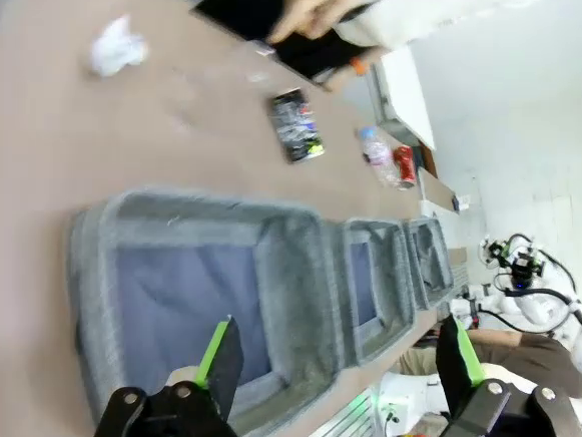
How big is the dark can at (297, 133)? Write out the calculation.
True span ~ 10.6 cm
Opposite edges: (282, 94), (307, 159)
Span in pixels = sqrt((307 - 282)**2 + (159 - 94)**2) = 70 px
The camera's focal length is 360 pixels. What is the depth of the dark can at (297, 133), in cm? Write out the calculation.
Distance from the camera = focal length * true span / span in pixels = 360 * 10.6 / 70 = 54.5 cm
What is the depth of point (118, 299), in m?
0.284
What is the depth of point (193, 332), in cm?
35.0
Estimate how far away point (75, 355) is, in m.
0.241
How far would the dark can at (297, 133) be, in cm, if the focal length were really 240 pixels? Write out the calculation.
Distance from the camera = focal length * true span / span in pixels = 240 * 10.6 / 70 = 36.3 cm
